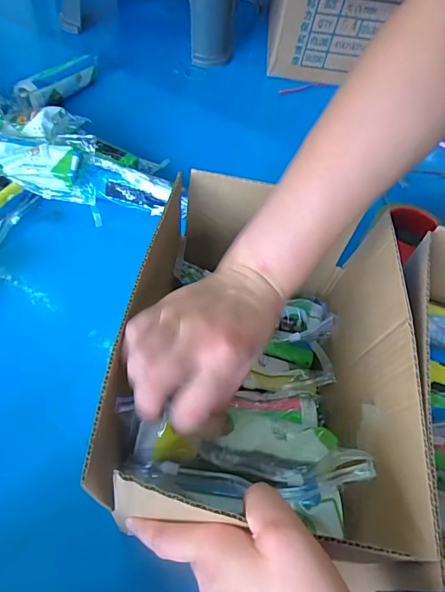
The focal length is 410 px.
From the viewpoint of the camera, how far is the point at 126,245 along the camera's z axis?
23.87 inches

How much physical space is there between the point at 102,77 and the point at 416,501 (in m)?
0.822

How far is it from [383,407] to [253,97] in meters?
0.723

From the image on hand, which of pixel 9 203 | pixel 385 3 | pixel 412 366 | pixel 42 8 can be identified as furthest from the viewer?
pixel 42 8

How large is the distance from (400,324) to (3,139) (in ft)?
1.714

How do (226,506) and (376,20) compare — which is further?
(376,20)

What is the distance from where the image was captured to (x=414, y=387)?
272 mm

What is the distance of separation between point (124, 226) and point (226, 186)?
271mm

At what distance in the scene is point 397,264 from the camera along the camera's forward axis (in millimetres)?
330

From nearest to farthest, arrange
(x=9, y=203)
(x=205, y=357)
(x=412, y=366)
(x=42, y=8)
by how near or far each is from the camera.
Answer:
(x=205, y=357) < (x=412, y=366) < (x=9, y=203) < (x=42, y=8)

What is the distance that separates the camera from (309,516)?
28.7cm

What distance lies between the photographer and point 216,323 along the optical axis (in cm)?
25.4

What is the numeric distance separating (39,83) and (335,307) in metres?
0.591

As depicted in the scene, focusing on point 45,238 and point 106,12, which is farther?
point 106,12

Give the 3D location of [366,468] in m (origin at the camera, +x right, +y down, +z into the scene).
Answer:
(0.099, 0.120, 0.288)

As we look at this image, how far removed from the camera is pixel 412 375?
277mm

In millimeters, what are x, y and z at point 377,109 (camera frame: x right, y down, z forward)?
(98, -118, 266)

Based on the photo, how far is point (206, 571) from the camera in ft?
0.701

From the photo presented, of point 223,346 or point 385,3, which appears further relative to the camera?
point 385,3

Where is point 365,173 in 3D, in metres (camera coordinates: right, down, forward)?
(0.096, -0.083, 0.282)

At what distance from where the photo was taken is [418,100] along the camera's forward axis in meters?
0.265

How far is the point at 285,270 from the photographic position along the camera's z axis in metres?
0.291

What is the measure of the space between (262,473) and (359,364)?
0.407 feet
